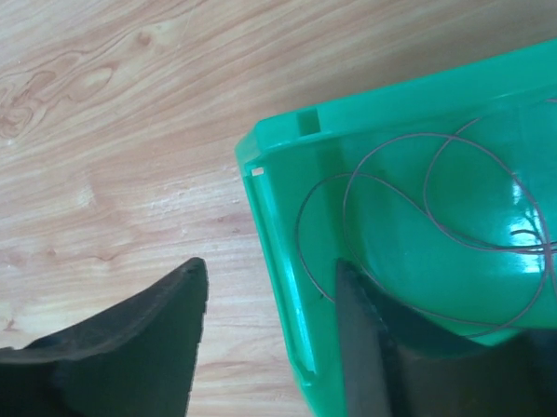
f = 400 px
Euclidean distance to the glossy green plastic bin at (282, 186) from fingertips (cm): 3.8
